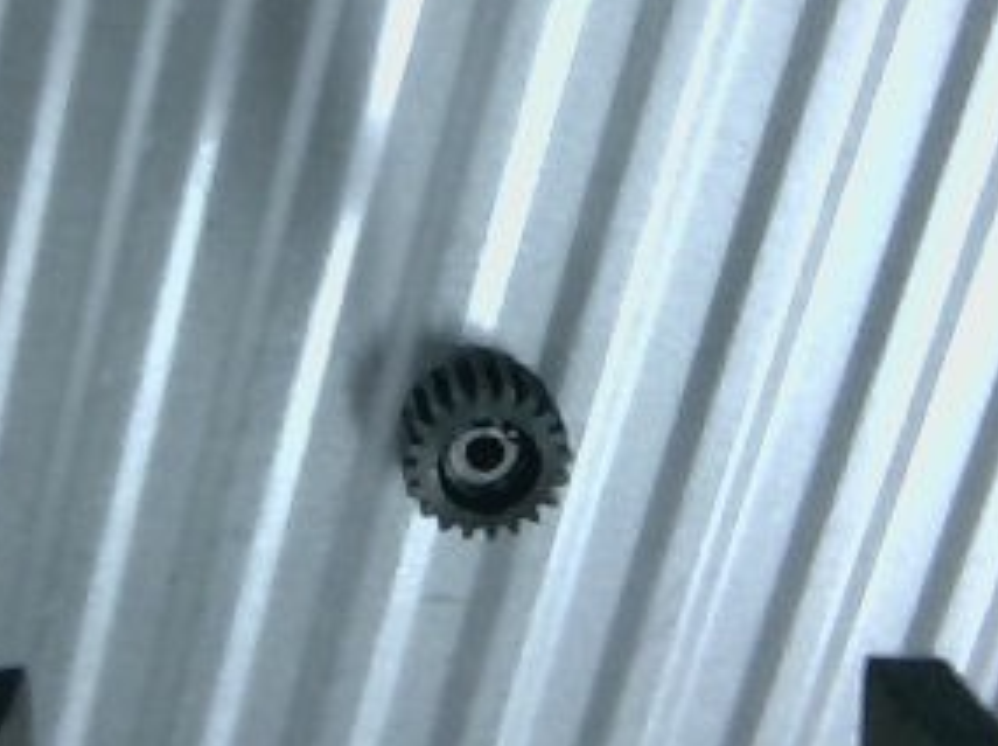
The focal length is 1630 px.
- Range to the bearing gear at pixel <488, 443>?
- About 21.1 centimetres.
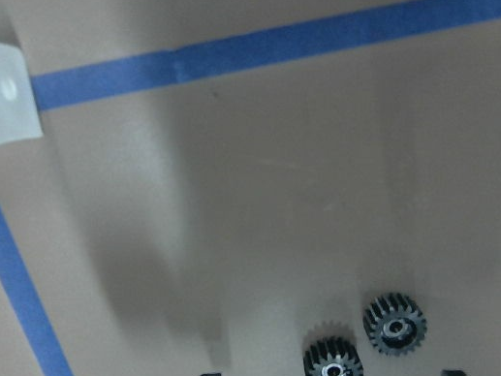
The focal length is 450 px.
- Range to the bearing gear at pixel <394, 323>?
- About 16.8 centimetres.
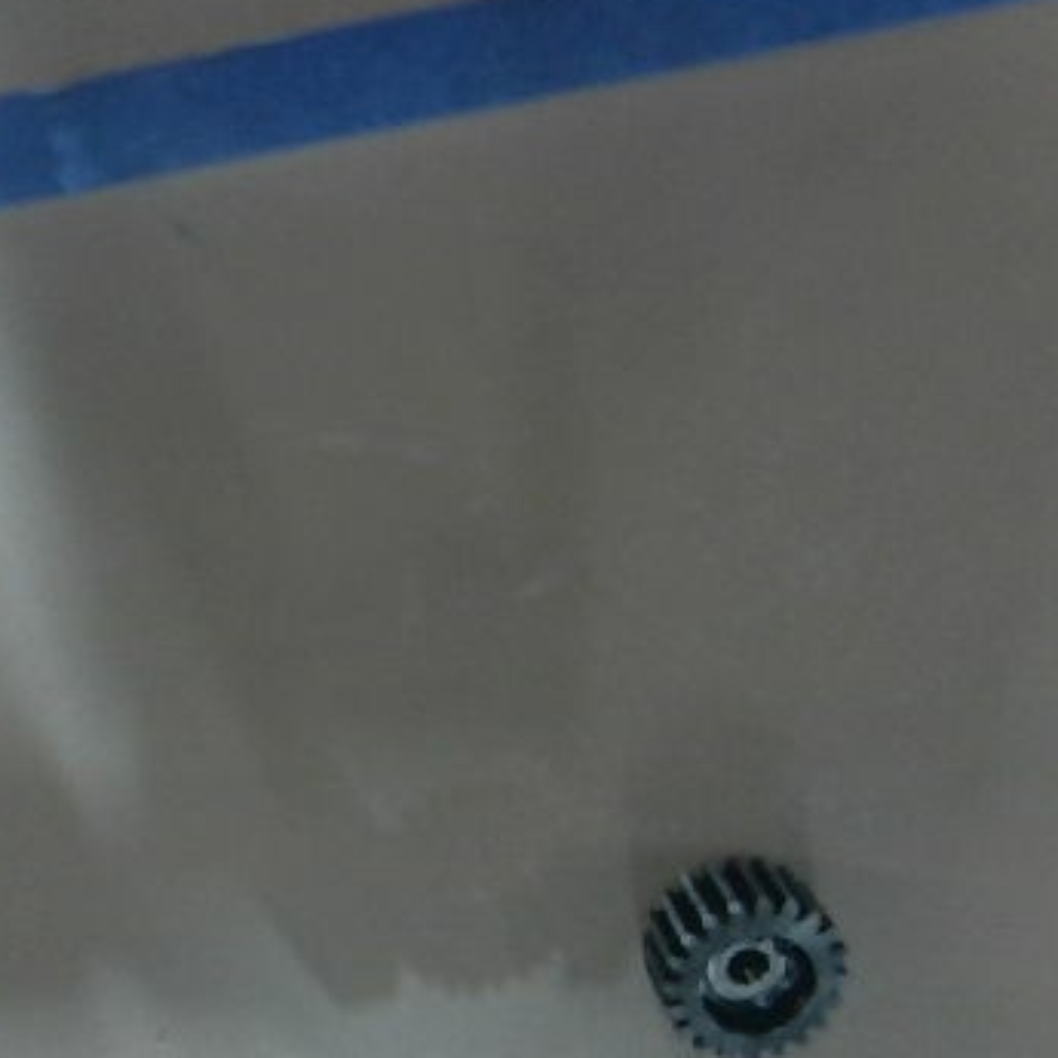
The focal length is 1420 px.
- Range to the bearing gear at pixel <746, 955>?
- About 16.6 centimetres.
